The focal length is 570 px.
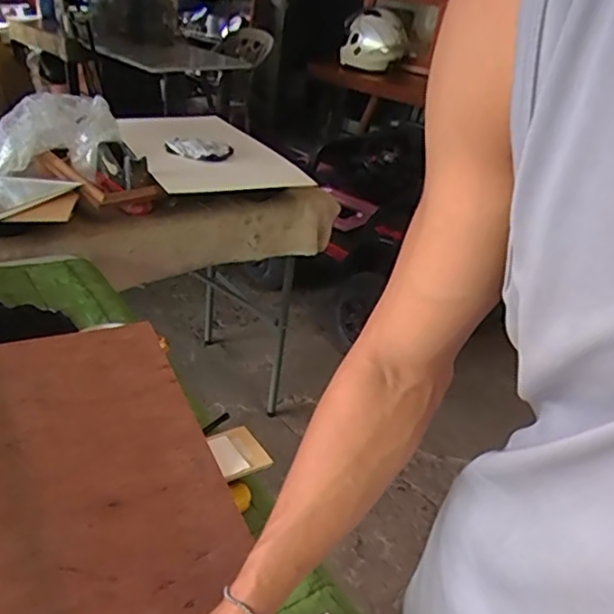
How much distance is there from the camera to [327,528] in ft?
1.334

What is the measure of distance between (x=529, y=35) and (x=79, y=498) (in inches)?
19.19

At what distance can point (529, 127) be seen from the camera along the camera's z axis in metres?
0.242

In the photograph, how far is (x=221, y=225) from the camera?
4.518ft

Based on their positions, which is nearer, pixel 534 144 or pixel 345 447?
pixel 534 144

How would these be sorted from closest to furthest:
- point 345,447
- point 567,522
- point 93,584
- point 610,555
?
1. point 610,555
2. point 567,522
3. point 345,447
4. point 93,584

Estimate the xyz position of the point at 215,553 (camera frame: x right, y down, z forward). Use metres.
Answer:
(-0.091, 0.247, 0.533)

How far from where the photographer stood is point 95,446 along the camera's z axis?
554mm

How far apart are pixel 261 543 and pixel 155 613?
151mm

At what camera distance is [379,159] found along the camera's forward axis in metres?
2.418

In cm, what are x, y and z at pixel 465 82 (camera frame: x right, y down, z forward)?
(6.2, -9.0, 27.1)

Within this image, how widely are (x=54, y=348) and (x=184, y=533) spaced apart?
0.260m

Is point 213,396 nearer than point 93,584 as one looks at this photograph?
No

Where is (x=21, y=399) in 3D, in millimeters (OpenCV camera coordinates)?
(-302, 97, 555)

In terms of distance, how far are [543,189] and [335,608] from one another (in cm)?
43.1

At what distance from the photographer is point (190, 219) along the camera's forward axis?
1.325 m

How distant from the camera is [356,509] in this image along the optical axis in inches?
16.30

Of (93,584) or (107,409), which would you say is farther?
(107,409)

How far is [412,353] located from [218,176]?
107.8 cm

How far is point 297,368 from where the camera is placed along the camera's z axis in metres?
2.232

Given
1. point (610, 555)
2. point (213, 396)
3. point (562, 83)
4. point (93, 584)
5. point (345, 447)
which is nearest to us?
point (562, 83)

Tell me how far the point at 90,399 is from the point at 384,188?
2050 millimetres

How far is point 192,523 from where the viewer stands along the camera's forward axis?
1.782 feet
